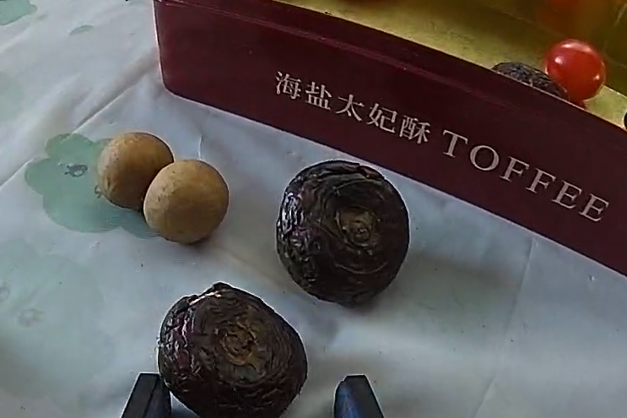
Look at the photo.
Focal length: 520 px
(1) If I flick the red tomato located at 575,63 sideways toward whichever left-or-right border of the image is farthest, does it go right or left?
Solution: left
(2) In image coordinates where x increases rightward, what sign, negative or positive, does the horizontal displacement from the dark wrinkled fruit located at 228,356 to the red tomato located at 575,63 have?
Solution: positive
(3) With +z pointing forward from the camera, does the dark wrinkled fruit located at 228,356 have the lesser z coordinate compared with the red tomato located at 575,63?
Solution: yes
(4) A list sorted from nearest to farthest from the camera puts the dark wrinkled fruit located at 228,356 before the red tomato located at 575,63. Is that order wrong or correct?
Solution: correct
